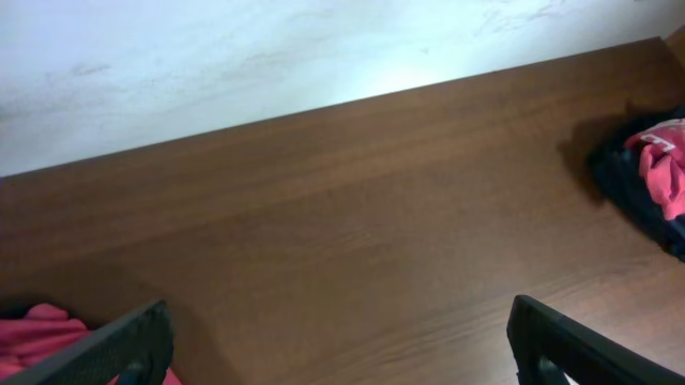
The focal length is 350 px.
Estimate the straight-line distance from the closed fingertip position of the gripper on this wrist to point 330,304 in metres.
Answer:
0.412

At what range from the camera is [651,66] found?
2.459ft

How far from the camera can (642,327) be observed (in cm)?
53.0

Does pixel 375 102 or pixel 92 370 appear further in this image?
pixel 375 102

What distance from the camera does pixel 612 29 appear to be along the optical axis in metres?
0.691

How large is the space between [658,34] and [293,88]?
2.797 feet

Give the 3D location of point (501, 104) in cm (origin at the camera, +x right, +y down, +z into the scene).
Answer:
(30.1, -16.9, 65.8)

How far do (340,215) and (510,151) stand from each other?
332 millimetres

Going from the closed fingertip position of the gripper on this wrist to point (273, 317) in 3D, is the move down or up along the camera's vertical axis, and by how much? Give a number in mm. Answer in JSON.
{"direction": "down", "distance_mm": 136}

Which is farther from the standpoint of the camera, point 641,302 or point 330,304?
point 641,302

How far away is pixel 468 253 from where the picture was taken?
540 mm

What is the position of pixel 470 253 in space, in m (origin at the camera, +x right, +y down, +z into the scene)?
(0.198, 0.095, 0.540)

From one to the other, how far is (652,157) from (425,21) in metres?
0.416

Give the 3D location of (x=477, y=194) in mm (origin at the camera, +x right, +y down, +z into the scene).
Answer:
(225, 2, 581)

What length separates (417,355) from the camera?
1.564 feet

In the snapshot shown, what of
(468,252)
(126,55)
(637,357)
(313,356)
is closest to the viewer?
(637,357)

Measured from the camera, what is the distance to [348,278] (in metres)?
0.504

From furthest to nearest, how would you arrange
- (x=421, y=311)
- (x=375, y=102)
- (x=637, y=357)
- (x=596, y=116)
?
(x=596, y=116), (x=375, y=102), (x=421, y=311), (x=637, y=357)

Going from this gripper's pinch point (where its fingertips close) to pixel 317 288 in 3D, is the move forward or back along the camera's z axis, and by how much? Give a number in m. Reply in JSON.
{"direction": "forward", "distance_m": 0.399}

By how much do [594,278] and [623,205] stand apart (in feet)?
0.491

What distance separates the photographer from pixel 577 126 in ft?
2.169

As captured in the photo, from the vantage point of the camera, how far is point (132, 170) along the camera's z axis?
52.3cm

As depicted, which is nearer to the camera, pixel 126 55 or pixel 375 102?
pixel 126 55

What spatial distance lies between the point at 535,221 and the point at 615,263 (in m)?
0.145

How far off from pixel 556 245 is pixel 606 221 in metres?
0.115

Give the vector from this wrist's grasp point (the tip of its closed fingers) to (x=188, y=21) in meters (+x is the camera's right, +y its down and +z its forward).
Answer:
(-0.165, -0.218, 0.276)

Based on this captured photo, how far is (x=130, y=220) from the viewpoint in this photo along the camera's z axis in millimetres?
496
